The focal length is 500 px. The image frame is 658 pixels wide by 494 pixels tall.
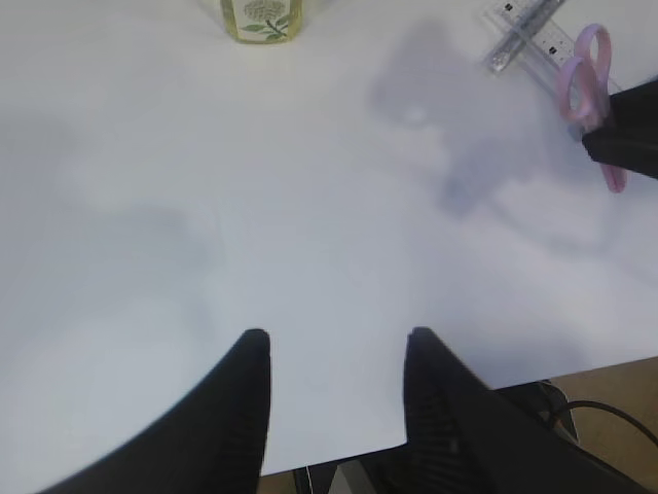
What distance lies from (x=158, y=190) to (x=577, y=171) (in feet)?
1.080

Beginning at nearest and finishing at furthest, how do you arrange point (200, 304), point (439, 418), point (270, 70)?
point (439, 418)
point (200, 304)
point (270, 70)

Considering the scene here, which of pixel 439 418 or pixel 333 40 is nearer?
pixel 439 418

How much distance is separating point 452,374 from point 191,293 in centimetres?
29.9

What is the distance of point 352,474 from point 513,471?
33.35 inches

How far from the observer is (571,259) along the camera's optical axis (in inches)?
15.76

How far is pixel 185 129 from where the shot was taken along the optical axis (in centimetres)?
38.5

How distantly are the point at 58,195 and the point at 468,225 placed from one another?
306mm

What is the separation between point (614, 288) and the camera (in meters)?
0.401

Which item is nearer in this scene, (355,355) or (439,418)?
(439,418)

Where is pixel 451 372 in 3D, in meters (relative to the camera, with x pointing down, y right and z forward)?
(0.027, 0.023, 0.095)

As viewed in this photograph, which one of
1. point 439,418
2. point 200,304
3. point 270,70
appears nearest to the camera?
point 439,418

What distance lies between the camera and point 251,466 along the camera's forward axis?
0.325 feet

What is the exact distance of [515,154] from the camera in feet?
1.342

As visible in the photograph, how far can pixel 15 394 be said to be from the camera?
0.345 m

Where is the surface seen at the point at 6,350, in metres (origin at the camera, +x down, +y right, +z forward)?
(0.082, -0.220, 0.348)

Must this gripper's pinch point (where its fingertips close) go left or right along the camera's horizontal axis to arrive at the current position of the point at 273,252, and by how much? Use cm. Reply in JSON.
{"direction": "left", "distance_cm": 4.4}

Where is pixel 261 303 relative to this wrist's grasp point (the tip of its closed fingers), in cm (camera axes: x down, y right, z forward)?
(2.2, -5.2, 25.0)

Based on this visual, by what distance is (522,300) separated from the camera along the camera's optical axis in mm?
392

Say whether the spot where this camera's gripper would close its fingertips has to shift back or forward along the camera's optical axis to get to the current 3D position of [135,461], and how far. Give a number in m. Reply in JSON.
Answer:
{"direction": "back", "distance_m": 0.052}

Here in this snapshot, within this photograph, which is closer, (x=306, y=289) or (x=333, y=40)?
(x=306, y=289)

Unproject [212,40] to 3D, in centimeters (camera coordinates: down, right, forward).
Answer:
(-14.8, -9.2, 39.8)

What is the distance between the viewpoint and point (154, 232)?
14.58 inches

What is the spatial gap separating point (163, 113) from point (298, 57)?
0.373 ft

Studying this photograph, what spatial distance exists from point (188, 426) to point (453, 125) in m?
0.370

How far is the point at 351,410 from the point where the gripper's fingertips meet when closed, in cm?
26.5

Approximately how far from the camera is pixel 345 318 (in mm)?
375
